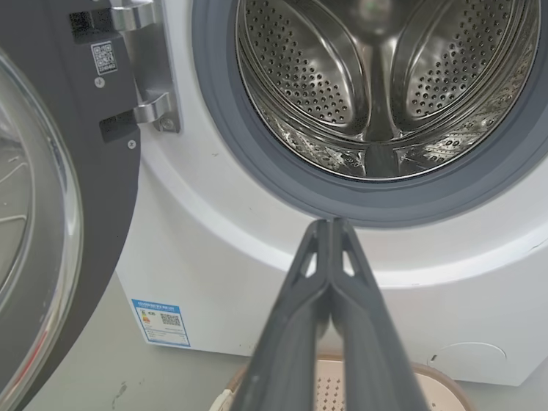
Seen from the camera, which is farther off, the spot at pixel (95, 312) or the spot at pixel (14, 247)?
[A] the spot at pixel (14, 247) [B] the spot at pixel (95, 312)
B
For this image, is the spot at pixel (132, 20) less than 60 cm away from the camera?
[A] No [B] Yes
B
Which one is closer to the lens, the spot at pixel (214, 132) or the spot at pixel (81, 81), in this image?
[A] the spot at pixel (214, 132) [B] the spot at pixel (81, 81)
B
